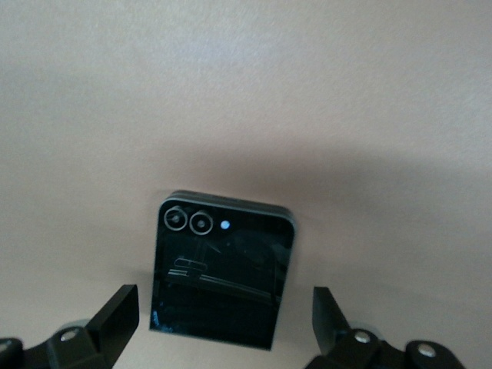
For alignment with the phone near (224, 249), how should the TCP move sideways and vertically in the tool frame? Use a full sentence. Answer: Relative to where the gripper currently aims, the phone near (224, 249) lies 0.1 inches left and 1.1 inches up.
